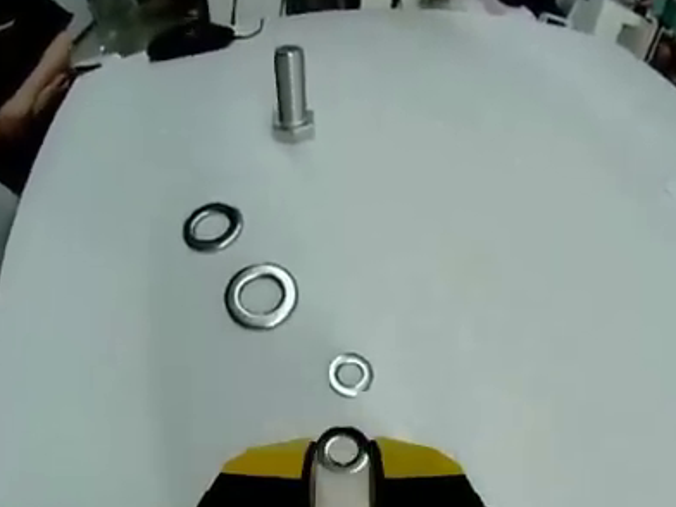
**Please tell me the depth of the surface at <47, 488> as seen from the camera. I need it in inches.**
4.2

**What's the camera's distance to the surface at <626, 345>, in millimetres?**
163

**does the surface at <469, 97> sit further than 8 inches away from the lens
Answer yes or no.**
Yes.

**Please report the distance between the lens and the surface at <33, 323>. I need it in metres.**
0.162

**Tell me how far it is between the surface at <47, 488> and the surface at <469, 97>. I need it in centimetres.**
43.1

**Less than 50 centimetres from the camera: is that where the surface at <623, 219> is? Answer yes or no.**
Yes.

